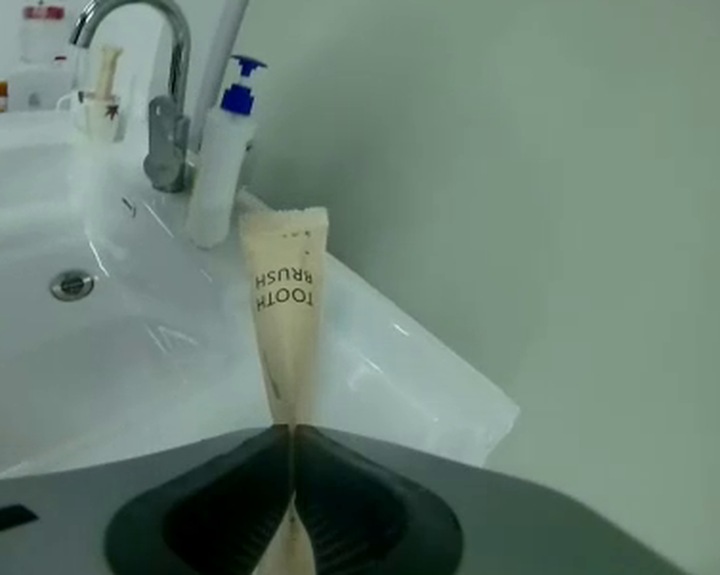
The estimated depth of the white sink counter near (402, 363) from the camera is two hundred seventy-seven millimetres.
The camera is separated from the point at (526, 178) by three hundred thirteen millimetres.
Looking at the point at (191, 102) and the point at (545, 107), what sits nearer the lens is the point at (545, 107).
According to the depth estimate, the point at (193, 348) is two hundred seventy-six millimetres from the camera.
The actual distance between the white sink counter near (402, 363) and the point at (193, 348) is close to two hundred nineteen millimetres.
